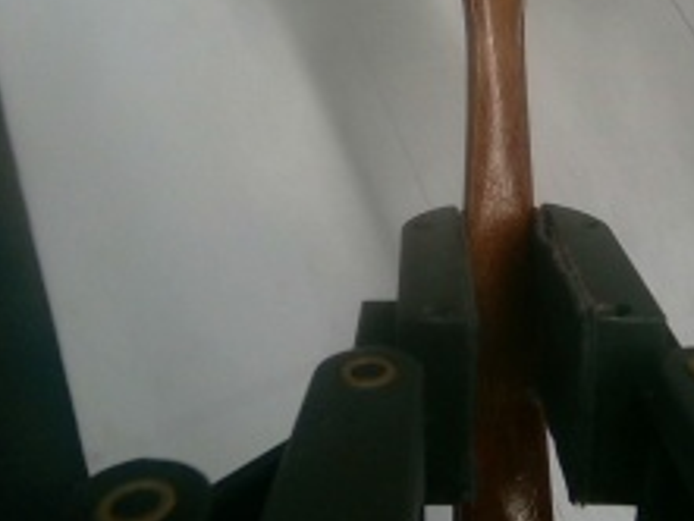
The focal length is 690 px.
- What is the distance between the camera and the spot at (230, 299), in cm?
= 19.4
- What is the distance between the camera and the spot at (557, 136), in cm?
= 18.7
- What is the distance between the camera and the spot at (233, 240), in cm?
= 19.8
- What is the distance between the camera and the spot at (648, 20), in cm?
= 19.0
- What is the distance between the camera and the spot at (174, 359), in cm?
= 19.4
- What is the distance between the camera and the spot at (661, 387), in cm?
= 6.5
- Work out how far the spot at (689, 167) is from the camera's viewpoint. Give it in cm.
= 17.7
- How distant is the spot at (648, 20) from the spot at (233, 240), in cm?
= 13.7
